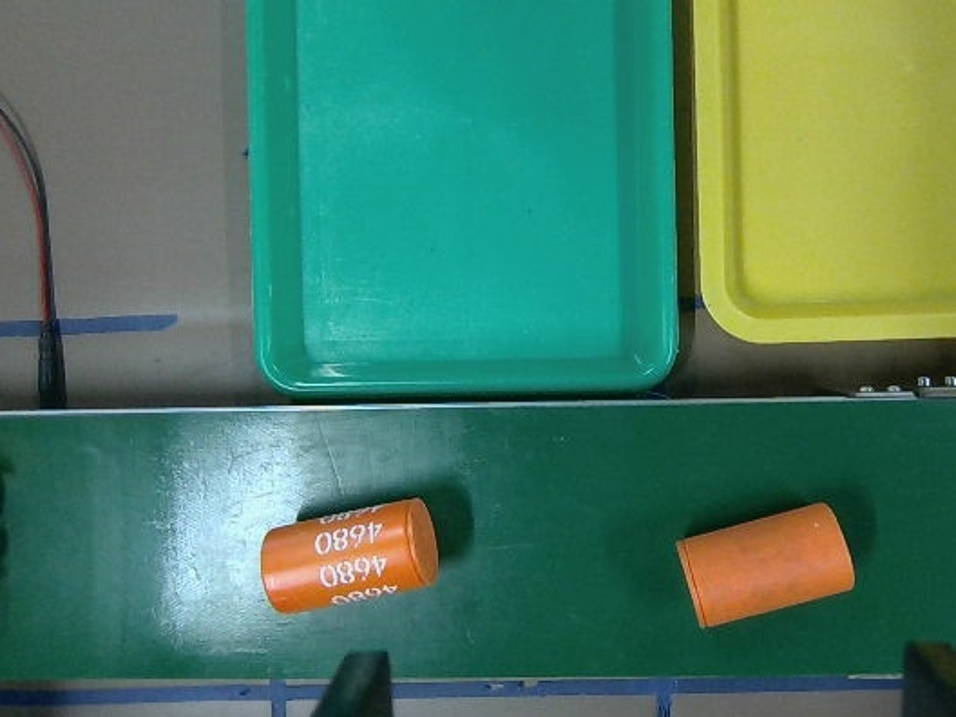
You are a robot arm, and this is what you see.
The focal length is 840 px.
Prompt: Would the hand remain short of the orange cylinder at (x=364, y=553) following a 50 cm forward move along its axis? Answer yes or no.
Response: No

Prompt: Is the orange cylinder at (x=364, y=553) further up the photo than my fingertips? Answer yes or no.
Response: Yes.

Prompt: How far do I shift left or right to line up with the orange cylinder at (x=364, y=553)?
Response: Probably 0.12 m left.

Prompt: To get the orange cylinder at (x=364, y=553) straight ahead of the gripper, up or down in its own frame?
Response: Move down.

